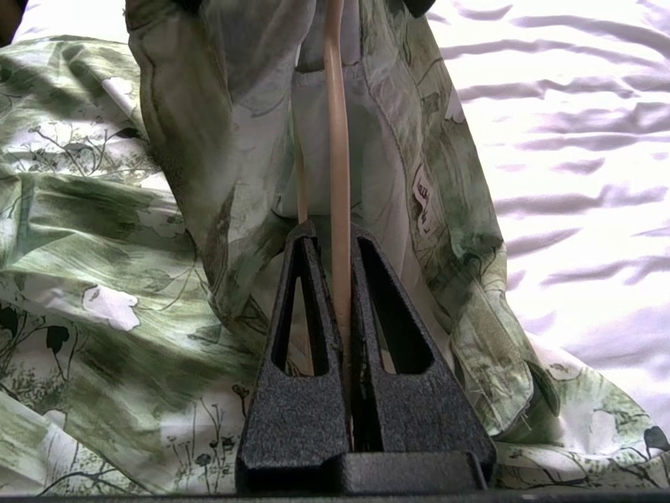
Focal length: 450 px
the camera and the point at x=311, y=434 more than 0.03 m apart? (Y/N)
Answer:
Y
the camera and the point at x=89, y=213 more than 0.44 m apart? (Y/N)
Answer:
N
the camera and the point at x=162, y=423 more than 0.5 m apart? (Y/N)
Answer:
N
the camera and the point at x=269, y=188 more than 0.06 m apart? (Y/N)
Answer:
Y
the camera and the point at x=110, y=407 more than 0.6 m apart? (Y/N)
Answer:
N
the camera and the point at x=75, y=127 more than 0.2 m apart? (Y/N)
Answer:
Y
